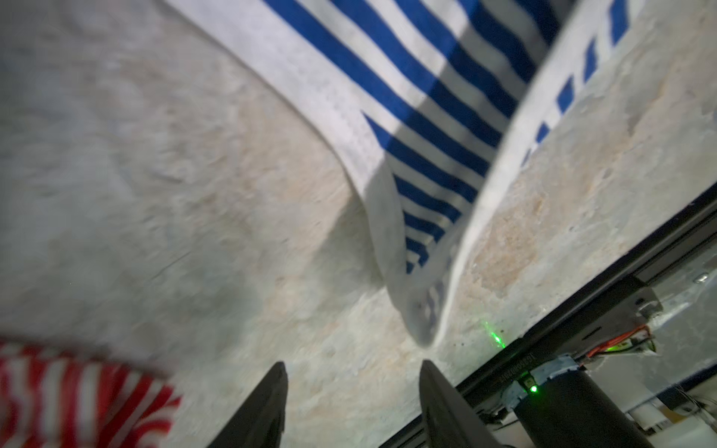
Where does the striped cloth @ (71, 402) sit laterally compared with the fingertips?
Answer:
left: 9.7 centimeters
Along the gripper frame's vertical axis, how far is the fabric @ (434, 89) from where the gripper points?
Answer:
up: 8.9 centimeters
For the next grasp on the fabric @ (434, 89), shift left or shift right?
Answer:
right
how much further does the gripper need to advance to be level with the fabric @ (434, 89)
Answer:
2.5 centimeters
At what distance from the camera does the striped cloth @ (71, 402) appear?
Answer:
8.6 centimeters
